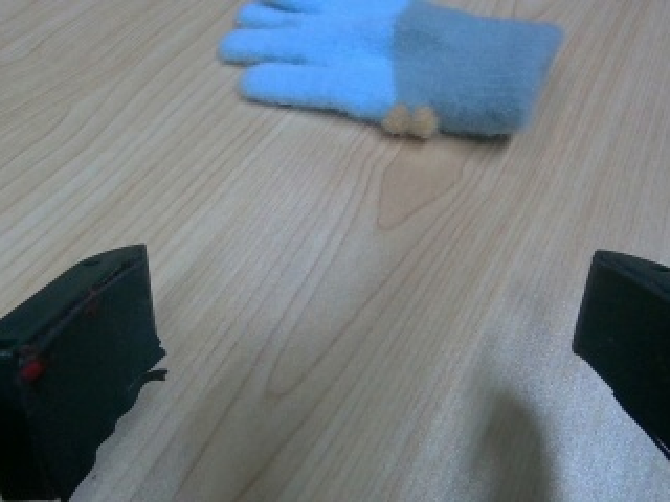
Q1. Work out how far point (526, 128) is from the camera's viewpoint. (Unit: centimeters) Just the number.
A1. 16.3

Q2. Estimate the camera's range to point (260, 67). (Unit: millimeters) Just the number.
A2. 175

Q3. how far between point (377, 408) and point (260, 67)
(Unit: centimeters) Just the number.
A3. 13.3

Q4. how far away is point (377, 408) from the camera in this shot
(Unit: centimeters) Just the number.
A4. 10.8

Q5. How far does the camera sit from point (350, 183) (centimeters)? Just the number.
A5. 14.9

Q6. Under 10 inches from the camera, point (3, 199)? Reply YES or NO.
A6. YES

